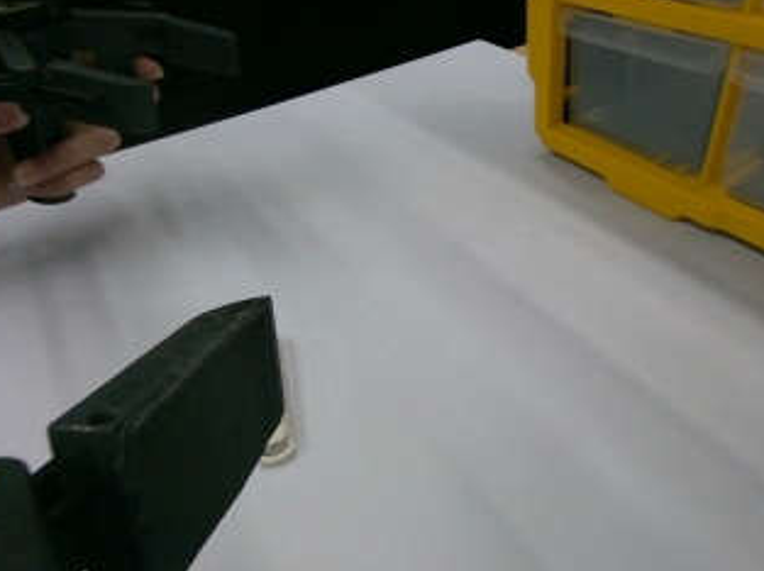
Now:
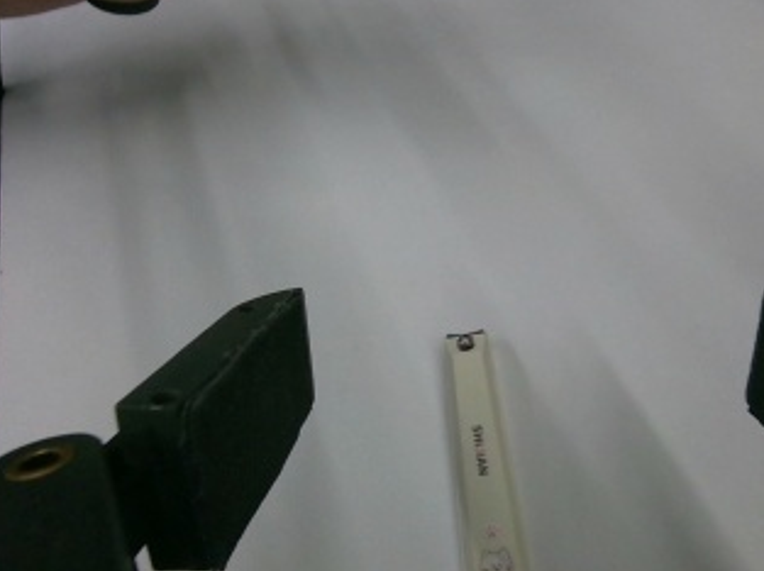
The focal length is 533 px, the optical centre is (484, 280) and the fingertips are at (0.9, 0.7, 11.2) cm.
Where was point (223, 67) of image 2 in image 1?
[118, 231]
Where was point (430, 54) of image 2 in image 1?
[257, 206]
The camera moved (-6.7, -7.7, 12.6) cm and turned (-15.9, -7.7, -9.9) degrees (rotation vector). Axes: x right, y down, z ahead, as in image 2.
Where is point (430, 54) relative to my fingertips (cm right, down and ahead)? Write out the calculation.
Match in image 1: (257, 206)
Lens distortion: small
With the camera's turn undone = (257, 206) rotated by (15.9, 7.7, 9.9) degrees = (351, 18)
Shift in x = 351 - 430 = -79 px
Pixels from centre = 351 - 484 = -133 px
Depth = (focal length × move right - pixels from centre × move ahead) / shift = (533 × (-6.7) - (-133) × 12.6) / (-79) = (-3571.1 - (-1675.8)) / (-79) = -1895.3 / (-79) = 24.0 cm
Right of the camera = (x - centre x) × depth / focal length = (430 - 484) × 24.0 / 533 = -2.4 cm
Down from the camera = (y - centre y) × depth / focal length = (54 - 280) × 24.0 / 533 = -10.2 cm
Offset = (right, down, depth) - fingertips = (-2.4, -10.2, 24.0) - (0.9, 0.7, 11.2) = (-3.3, -10.9, 12.8) cm
Would closing now pinch that exact spot? no
